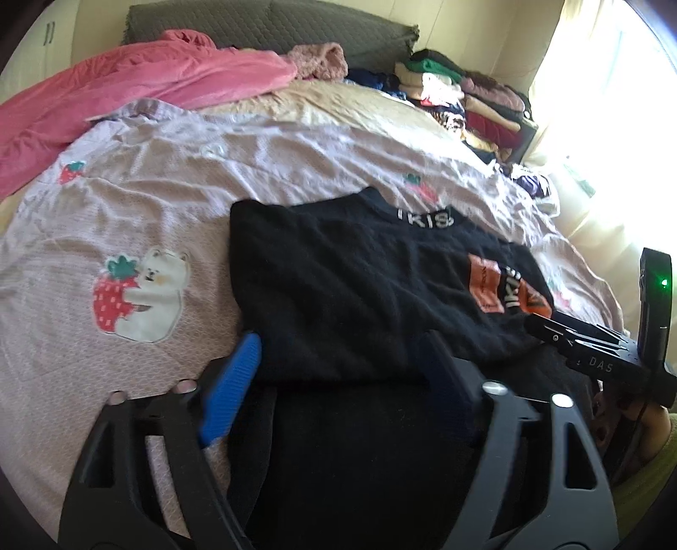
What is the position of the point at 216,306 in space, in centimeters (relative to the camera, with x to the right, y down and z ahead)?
(-8.4, 2.6, 16.6)

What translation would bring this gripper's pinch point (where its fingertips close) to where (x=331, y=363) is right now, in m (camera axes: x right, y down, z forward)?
(-0.003, 0.019, 0.013)

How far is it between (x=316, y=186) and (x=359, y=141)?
0.715 ft

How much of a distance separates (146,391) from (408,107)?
145.2cm

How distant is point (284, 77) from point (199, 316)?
948 millimetres

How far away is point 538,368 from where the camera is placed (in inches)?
7.68

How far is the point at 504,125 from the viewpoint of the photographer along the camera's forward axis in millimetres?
1310

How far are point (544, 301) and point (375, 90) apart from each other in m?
1.552

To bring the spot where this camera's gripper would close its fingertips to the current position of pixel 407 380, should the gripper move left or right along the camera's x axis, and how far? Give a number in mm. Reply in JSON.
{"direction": "right", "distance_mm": 46}

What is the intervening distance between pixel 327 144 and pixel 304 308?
30.7 cm

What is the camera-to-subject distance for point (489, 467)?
0.126 feet

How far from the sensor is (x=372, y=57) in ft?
4.522

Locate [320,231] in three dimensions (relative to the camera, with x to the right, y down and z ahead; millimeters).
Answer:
(-15, -31, 212)

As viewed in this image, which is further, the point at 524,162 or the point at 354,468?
the point at 524,162

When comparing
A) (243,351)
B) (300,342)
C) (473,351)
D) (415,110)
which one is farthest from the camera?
(415,110)

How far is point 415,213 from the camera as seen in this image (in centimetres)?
31.7

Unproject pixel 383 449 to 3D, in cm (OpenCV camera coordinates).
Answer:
(2.6, 10.4, 12.3)

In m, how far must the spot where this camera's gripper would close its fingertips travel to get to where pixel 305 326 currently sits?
0.027

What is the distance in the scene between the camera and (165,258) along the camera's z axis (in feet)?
0.585

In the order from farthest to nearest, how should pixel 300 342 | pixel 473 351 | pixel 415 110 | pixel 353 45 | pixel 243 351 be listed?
pixel 353 45, pixel 415 110, pixel 473 351, pixel 300 342, pixel 243 351

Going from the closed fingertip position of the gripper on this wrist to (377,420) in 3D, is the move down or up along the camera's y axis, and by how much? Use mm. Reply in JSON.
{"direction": "down", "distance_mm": 56}

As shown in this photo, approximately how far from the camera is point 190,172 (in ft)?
0.829

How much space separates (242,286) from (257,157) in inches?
8.22

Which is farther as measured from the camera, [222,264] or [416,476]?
[222,264]

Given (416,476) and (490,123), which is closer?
(416,476)

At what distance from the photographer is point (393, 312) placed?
0.173m

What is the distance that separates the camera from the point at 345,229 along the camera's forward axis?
0.727ft
